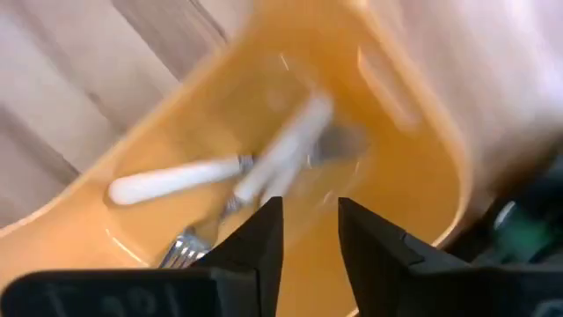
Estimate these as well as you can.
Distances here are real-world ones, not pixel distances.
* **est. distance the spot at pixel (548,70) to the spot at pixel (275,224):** 10.1 inches
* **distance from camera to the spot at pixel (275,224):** 3.2 inches
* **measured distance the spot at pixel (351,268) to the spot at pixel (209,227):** 5.4 inches
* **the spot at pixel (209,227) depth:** 7.9 inches
